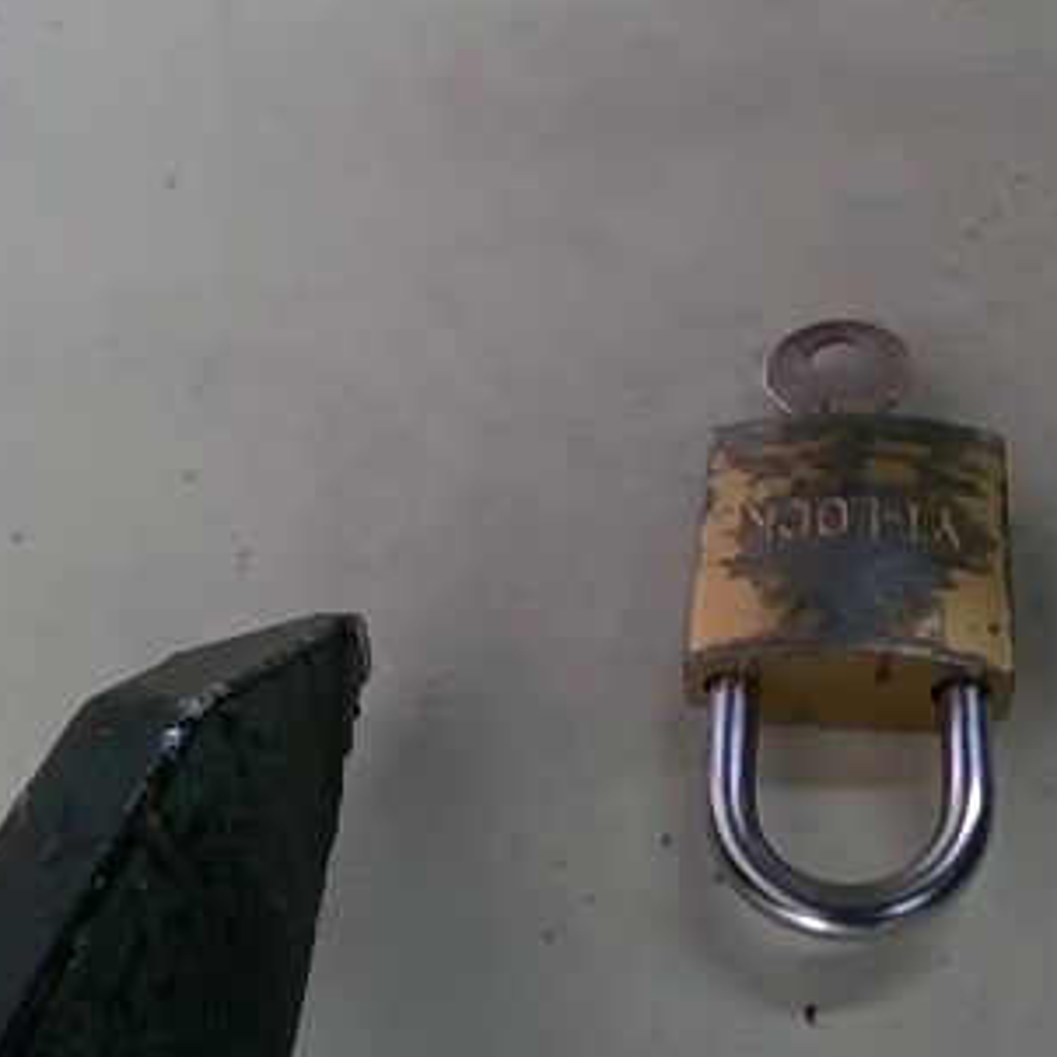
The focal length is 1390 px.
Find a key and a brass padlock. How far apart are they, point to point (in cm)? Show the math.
Key: pixel (820, 365), depth ≈ 12.6 cm
Brass padlock: pixel (855, 593), depth ≈ 9.9 cm
Offset in the image plane ≈ 2.0 cm
Depth offset = 12.6 - 9.9 = 2.7 cm
Total distance = √(offset in the image plane² + depth offset²) = √(2.0² + 2.7²) = 3.4 cm
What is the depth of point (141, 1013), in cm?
6.6
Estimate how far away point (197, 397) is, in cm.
13.0
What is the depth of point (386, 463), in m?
0.124
